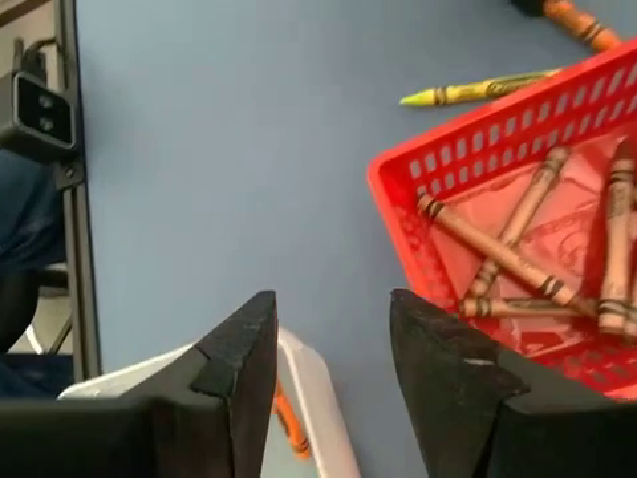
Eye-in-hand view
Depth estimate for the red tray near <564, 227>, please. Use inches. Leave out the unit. 8.2
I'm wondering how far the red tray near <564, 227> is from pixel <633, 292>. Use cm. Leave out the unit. 4.0
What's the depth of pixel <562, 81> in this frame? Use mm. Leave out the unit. 168
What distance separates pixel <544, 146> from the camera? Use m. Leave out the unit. 0.205
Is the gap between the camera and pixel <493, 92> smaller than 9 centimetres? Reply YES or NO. NO.
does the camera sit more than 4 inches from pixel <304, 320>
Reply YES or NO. YES.
